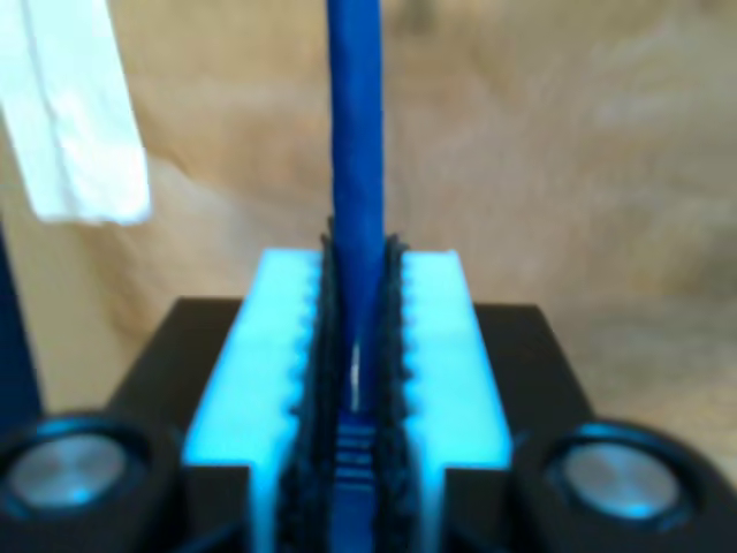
Input: Depth reading at the spot at x=130, y=169? Reply in plain English.
Output: About 9.9 inches from the camera.
Input: closest to cam between the spot at x=6, y=279 and the spot at x=693, y=260? Reply in plain English.
Output: It looks like the spot at x=693, y=260 is nearer.
Input: Which one's further back, the spot at x=408, y=201 or the spot at x=532, y=394? Reply in plain English.
Output: Farther: the spot at x=408, y=201
